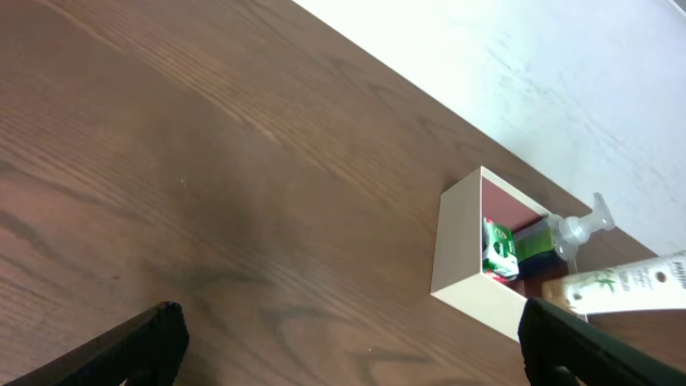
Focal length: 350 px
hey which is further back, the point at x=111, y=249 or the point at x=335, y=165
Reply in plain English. The point at x=335, y=165 is farther.
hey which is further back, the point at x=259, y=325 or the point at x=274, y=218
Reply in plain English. The point at x=274, y=218 is farther.
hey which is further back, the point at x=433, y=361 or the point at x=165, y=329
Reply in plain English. The point at x=433, y=361 is farther.
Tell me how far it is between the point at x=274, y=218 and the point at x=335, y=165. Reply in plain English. The distance is about 14 cm.
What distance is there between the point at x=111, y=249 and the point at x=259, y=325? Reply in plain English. They're about 16 cm apart.
